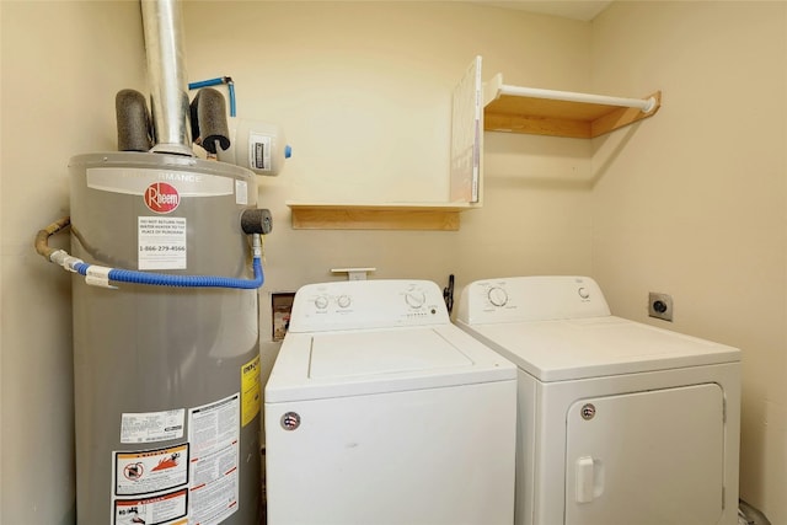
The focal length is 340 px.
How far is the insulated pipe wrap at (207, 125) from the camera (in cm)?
92.2
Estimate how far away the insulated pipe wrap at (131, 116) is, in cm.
87.0
